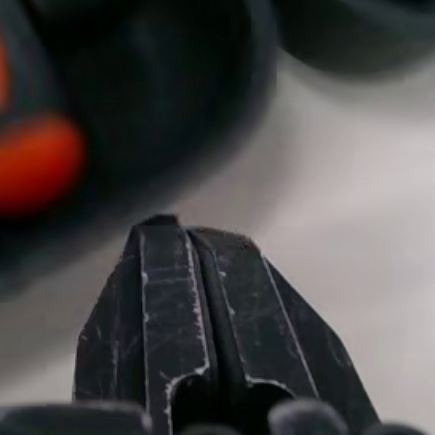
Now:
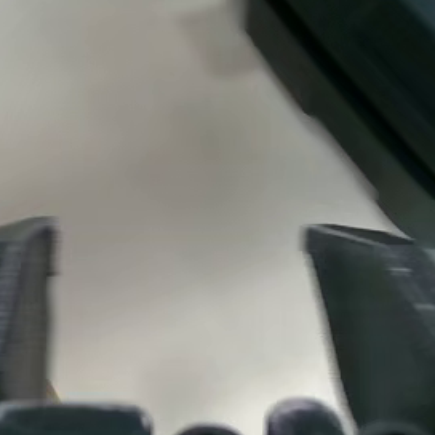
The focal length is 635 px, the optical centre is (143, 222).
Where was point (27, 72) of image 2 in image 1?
out of view
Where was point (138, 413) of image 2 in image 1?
on the gripper
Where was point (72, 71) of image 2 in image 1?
out of view
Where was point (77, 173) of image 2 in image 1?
out of view
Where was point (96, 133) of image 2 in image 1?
out of view
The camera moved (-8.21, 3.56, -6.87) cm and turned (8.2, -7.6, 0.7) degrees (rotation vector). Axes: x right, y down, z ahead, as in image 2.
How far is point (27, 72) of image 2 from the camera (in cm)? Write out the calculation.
In image 1: out of view, so can't triangulate
Estimated depth ~ 20.0 cm
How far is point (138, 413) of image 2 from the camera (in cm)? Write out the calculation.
In image 1: it moves with the camera, so can't triangulate
Estimated depth ~ 6.2 cm
